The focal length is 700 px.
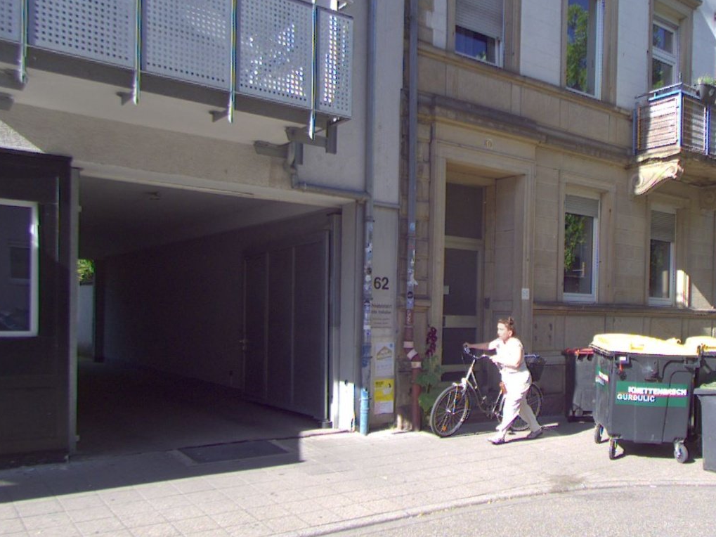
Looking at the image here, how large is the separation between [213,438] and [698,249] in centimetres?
963

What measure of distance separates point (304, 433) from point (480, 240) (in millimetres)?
4199

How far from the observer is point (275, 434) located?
8178 millimetres

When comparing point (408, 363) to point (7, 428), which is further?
point (408, 363)

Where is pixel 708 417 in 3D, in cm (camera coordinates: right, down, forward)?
(378, 153, 711)

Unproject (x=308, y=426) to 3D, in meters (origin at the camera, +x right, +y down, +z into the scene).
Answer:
(-0.62, 1.92, 8.84)

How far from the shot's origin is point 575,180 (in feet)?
35.8

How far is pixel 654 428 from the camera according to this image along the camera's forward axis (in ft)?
24.3

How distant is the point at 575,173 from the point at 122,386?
351 inches

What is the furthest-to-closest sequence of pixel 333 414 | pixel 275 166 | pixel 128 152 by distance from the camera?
1. pixel 333 414
2. pixel 275 166
3. pixel 128 152

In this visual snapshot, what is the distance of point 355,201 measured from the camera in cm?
881

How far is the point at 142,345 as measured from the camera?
16618 millimetres

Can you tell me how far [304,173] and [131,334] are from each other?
10.7 metres

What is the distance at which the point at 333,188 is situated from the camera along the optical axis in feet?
27.6

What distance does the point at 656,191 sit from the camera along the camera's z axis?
473 inches

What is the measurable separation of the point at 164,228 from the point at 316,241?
6777 mm

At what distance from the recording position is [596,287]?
11379 millimetres

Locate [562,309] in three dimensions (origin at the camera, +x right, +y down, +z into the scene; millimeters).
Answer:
(3186, 606, 10599)

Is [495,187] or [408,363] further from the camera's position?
[495,187]

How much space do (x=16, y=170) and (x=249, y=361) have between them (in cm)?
526

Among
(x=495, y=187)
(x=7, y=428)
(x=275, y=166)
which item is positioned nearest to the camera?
(x=7, y=428)

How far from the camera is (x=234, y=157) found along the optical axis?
7869 mm

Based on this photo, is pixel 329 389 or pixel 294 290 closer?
pixel 329 389
